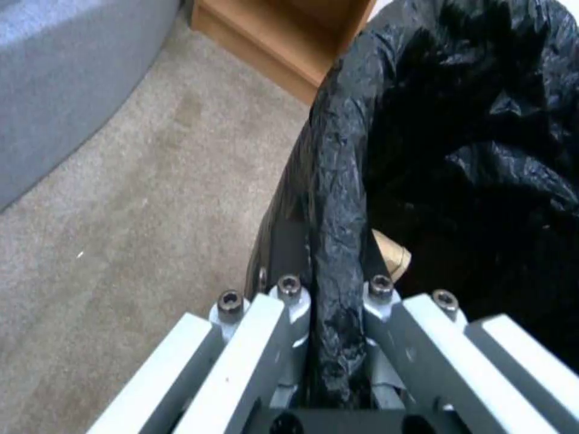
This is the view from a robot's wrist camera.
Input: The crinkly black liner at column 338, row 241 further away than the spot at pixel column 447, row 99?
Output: No.
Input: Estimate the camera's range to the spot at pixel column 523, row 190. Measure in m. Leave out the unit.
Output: 0.207
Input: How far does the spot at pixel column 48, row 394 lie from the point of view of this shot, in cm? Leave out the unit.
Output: 32.4
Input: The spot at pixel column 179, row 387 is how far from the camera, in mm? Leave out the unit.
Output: 67
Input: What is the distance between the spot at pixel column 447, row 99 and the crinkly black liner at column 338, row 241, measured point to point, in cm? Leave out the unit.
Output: 13.3
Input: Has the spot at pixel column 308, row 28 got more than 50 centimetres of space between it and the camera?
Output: Yes.
